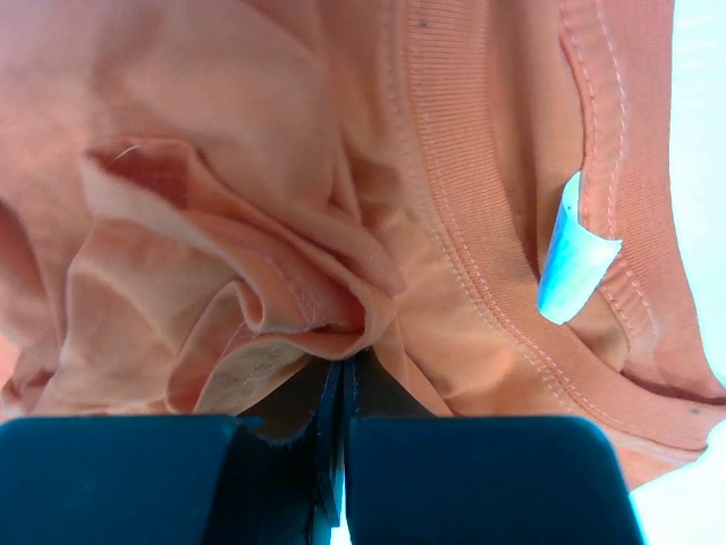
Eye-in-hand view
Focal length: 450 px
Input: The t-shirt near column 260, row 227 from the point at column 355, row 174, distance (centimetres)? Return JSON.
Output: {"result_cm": 3.1}
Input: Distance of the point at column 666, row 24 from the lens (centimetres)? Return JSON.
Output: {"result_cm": 10.4}
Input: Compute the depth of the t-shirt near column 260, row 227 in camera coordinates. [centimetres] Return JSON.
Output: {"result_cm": 12.9}
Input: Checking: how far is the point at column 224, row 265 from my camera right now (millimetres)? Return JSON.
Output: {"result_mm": 134}
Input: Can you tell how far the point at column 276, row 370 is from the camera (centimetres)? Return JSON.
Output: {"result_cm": 12.9}
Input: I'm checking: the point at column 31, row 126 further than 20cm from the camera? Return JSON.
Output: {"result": false}
